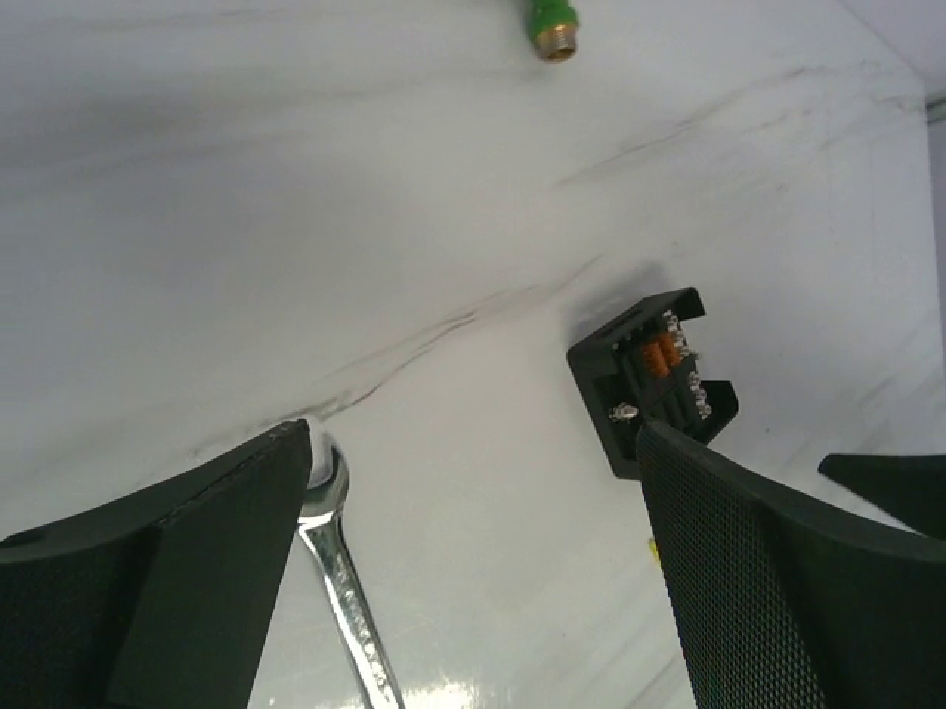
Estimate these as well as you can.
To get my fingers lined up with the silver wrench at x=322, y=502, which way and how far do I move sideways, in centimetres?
5 centimetres to the left
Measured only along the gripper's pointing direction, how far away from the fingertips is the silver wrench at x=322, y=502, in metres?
0.02 metres
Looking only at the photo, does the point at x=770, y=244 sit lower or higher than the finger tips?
higher
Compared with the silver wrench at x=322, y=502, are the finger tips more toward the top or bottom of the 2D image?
top
